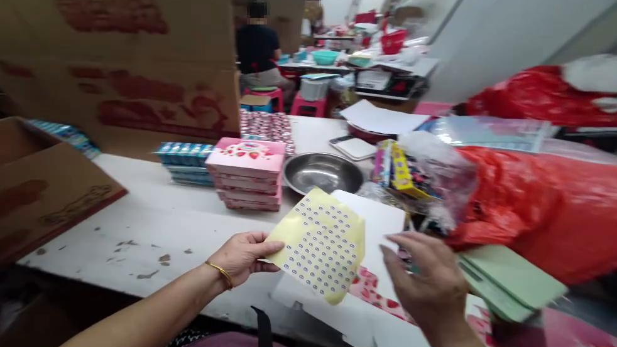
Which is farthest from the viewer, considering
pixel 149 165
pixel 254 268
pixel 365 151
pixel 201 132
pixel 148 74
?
pixel 365 151

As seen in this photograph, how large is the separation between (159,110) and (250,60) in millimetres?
1809

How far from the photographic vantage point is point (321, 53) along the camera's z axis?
2302 mm

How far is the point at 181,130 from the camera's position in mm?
628

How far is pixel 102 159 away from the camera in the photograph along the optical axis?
2.259 feet

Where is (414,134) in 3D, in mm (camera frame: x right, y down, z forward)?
(312, -162, 721)

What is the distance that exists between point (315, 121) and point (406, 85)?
2.050 ft

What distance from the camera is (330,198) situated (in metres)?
0.361

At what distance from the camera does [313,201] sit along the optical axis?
34.8 cm

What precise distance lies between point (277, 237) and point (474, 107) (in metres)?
1.328

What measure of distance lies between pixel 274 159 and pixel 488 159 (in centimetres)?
53.9

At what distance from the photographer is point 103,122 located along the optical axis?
61.7 centimetres

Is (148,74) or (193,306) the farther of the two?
(148,74)

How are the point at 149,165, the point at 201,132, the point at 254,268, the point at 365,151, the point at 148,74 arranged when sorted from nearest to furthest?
the point at 254,268, the point at 148,74, the point at 201,132, the point at 149,165, the point at 365,151

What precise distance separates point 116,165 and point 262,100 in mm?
1286

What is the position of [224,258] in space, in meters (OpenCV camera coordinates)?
(-0.107, 0.145, 0.236)

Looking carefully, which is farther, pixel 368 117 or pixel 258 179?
pixel 368 117

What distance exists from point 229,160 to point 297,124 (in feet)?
2.466

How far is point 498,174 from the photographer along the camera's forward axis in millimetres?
605

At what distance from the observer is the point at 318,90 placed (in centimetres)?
189.0

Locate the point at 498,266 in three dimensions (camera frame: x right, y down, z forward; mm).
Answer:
(392, 268, 551)

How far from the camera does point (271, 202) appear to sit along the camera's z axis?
0.602 meters
